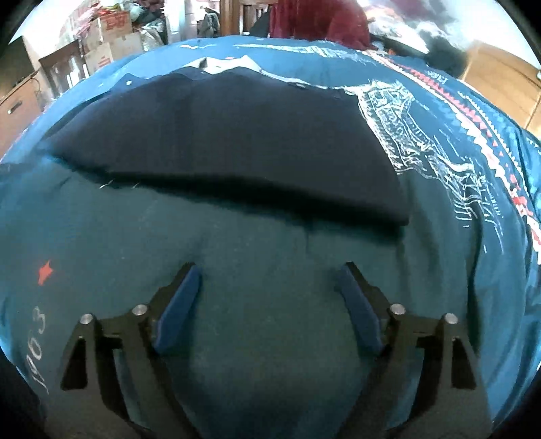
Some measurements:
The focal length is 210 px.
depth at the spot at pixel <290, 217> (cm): 12.4
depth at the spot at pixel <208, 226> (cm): 11.8
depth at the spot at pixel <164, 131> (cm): 14.6
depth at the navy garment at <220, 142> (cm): 13.7
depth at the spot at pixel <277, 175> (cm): 11.7
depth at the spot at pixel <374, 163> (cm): 13.4
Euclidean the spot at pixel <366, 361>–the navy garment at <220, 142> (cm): 16.0
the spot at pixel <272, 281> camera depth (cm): 10.1
